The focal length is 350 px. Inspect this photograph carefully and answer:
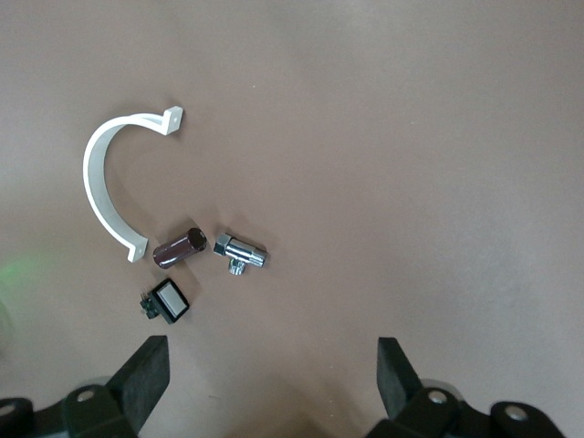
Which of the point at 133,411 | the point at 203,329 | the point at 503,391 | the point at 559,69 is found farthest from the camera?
the point at 203,329

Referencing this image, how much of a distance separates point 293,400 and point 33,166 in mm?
463

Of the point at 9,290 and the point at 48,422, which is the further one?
the point at 9,290

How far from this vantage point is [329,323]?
16.70 inches

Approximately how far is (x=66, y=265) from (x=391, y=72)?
1.627ft

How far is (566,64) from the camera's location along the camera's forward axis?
27.8 centimetres

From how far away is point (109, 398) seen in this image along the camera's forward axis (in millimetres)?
103

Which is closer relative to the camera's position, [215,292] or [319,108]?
[319,108]

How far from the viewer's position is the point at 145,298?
1.577ft

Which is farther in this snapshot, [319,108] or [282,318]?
[282,318]

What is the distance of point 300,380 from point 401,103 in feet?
1.188

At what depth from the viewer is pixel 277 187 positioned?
378mm

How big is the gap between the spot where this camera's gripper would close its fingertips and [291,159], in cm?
23.6

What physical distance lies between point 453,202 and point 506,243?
66 mm

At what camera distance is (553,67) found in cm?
28.1

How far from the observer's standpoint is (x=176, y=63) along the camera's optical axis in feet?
1.169

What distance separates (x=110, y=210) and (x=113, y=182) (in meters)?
0.035

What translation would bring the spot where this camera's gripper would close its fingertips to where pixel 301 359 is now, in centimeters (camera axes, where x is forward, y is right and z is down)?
(29.2, 1.9, 11.5)

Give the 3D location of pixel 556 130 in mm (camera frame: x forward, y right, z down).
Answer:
(295, 220, -78)

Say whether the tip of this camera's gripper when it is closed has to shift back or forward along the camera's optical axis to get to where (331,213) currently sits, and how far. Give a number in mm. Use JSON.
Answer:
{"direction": "forward", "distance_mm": 209}

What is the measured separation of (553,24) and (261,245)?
32.9 centimetres

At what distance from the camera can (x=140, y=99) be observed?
380 mm

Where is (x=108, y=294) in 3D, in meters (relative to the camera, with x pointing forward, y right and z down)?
(0.503, -0.267, 0.102)

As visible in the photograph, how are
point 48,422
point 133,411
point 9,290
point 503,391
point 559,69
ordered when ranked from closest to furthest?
point 48,422, point 133,411, point 559,69, point 503,391, point 9,290

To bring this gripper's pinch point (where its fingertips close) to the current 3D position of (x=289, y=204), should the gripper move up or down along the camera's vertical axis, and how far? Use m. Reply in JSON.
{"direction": "up", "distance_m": 0.082}

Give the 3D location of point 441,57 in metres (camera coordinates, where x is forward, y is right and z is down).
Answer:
(0.297, 0.124, -0.141)

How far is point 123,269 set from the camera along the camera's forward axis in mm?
478
